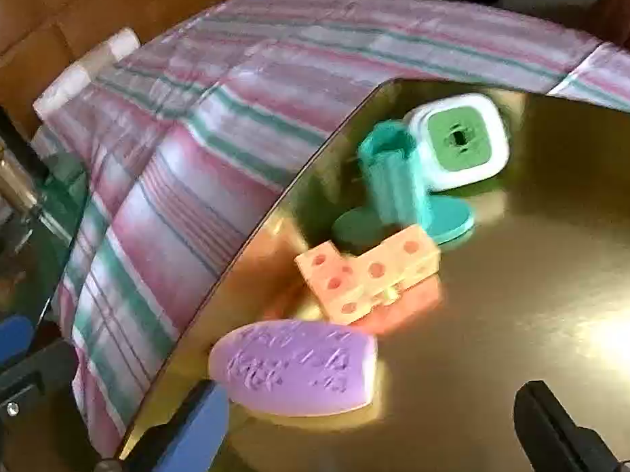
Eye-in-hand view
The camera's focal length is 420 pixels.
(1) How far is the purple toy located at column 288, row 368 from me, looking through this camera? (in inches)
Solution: about 6.3 in
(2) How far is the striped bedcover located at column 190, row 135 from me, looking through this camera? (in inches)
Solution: about 14.0 in
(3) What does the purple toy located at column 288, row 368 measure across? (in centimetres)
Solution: about 4.0 cm
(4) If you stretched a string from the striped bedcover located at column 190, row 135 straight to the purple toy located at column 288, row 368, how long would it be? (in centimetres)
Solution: about 29.0 cm
